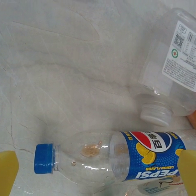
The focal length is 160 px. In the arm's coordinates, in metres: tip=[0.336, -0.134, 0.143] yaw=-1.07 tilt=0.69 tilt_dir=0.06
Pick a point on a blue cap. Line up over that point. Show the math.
Blue cap: at (44, 159)
Spot straight below the gripper: (71, 143)
Error right in the image ≈ -0.028 m
Error up in the image ≈ -0.013 m
Image right, in the arm's axes = (cos(yaw), sin(yaw)) = (cos(-1.07), sin(-1.07)) = (0.480, -0.877)
Image up, in the arm's axes = (-sin(yaw), cos(yaw)) = (0.877, 0.480)
Move = error right × image right + error up × image up = -0.028 × (0.480, -0.877) + (-0.013) × (0.877, 0.480) = (-0.025, 0.018) m
Goal = tip + move = (0.336, -0.134) + (-0.025, 0.018) = (0.311, -0.116) m
Length of the move = √((-0.025)² + 0.018²) = 0.031 m
Lined up to begin with (within 0.02 m)? 0.031 ≥ 0.02, so no
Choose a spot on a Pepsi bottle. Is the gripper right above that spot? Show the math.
Pepsi bottle: at (148, 157)
Spot straight below the gripper: (71, 143)
Error right in the image ≈ 0.079 m
Error up in the image ≈ -0.016 m
Image right, in the arm's axes = (cos(yaw), sin(yaw)) = (cos(-1.07), sin(-1.07)) = (0.480, -0.877)
Image up, in the arm's axes = (-sin(yaw), cos(yaw)) = (0.877, 0.480)
Move = error right × image right + error up × image up = 0.079 × (0.480, -0.877) + (-0.016) × (0.877, 0.480) = (0.024, -0.077) m
Goal = tip + move = (0.336, -0.134) + (0.024, -0.077) = (0.360, -0.211) m
Length of the move = √(0.024² + (-0.077)²) = 0.081 m
Lined up (within 0.02 m)? 0.081 ≥ 0.02, so no
